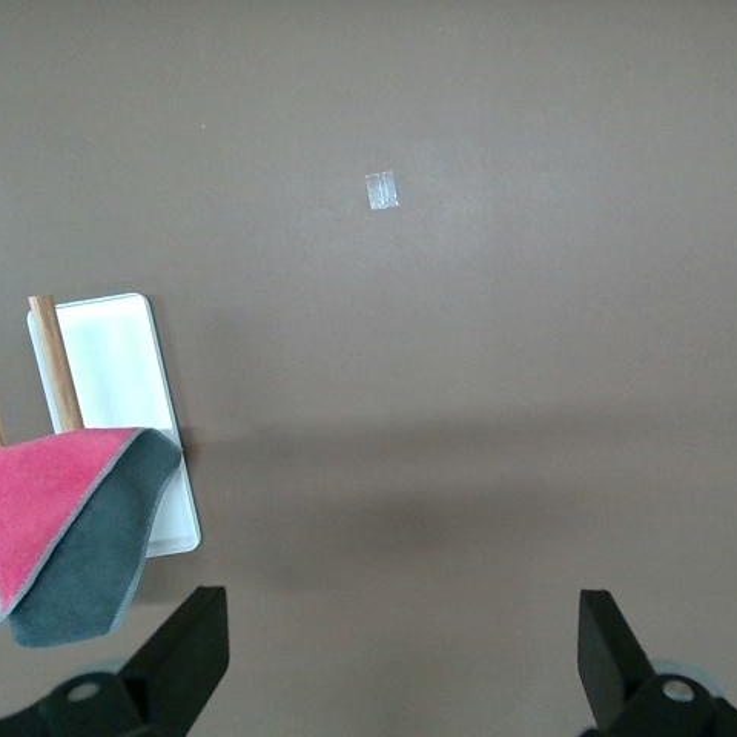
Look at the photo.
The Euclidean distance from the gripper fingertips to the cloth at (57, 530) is 0.372 m.
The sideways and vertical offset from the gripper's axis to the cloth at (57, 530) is 0.266 m left and 0.071 m down.
